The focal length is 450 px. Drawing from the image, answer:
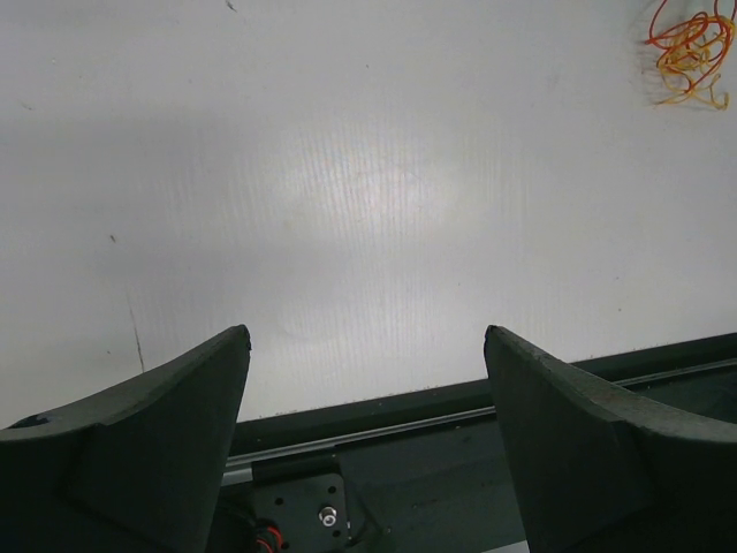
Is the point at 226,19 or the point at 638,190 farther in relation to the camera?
the point at 638,190

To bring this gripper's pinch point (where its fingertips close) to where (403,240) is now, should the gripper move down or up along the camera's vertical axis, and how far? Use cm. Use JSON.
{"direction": "up", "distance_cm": 4.8}

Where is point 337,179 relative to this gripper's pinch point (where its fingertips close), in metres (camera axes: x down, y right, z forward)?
(-0.087, -0.021, 0.154)

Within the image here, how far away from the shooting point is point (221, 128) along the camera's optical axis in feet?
0.92

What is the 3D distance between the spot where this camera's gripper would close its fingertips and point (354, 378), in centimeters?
19.6

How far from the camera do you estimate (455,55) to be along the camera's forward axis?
305mm

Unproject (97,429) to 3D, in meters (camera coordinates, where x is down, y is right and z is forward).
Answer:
(0.022, -0.042, 0.069)

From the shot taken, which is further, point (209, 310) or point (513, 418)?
point (209, 310)

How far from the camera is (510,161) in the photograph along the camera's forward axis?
0.33 m

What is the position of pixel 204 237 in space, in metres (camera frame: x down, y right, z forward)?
(-0.029, -0.108, 0.290)

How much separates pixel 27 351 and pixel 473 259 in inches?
12.01

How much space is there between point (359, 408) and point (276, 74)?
240 mm

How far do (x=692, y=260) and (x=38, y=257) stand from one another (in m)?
0.50

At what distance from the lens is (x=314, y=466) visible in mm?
342

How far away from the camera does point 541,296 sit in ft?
1.19

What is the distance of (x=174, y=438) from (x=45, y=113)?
0.828ft

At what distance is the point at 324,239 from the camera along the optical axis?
1.016 ft

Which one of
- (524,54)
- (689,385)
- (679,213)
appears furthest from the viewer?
(689,385)

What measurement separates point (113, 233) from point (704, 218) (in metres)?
0.46

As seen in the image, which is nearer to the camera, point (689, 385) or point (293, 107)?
point (293, 107)

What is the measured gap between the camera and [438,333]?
34.7cm

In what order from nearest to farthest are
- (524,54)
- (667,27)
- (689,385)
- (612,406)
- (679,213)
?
1. (612,406)
2. (524,54)
3. (667,27)
4. (679,213)
5. (689,385)

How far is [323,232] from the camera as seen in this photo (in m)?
0.31

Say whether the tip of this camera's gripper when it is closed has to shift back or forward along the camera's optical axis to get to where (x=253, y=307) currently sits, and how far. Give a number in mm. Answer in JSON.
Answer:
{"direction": "forward", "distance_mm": 159}

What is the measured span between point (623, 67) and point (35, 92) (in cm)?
39.4

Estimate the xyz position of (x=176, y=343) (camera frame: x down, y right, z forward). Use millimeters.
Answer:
(40, -130, 301)

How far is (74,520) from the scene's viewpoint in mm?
64
